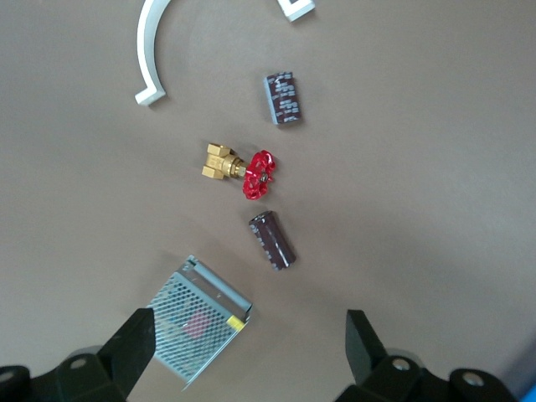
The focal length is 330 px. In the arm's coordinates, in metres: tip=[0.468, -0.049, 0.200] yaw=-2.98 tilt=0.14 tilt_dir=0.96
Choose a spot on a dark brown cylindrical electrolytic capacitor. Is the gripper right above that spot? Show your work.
Dark brown cylindrical electrolytic capacitor: pixel (265, 226)
Where the gripper would land: (278, 229)
Offset right in the image ≈ -0.013 m
Offset up in the image ≈ 0.004 m
Image right, in the arm's axes = (cos(yaw), sin(yaw)) = (cos(-2.98), sin(-2.98)) = (-0.987, -0.161)
Image up, in the arm's axes = (-sin(yaw), cos(yaw)) = (0.161, -0.987)
Move = offset right · image right + offset up · image up = -0.013 · (-0.987, -0.161) + 0.004 · (0.161, -0.987) = (0.013, -0.002) m
Target = tip + move = (0.468, -0.049) + (0.013, -0.002) = (0.481, -0.051) m
Length of the move = √(0.013² + (-0.002)²) = 0.013 m
Lined up (within 0.02 m)? 0.013 < 0.02, so yes
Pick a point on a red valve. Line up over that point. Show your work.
Red valve: pixel (257, 177)
Where the gripper would land: (278, 229)
Offset right in the image ≈ -0.018 m
Offset up in the image ≈ 0.059 m
Image right, in the arm's axes = (cos(yaw), sin(yaw)) = (cos(-2.98), sin(-2.98)) = (-0.987, -0.161)
Image up, in the arm's axes = (-sin(yaw), cos(yaw)) = (0.161, -0.987)
Move = offset right · image right + offset up · image up = -0.018 · (-0.987, -0.161) + 0.059 · (0.161, -0.987) = (0.027, -0.055) m
Target = tip + move = (0.468, -0.049) + (0.027, -0.055) = (0.495, -0.104) m
Length of the move = √(0.027² + (-0.055)²) = 0.061 m
Lined up already (within 0.02 m)? 0.061 ≥ 0.02, so no
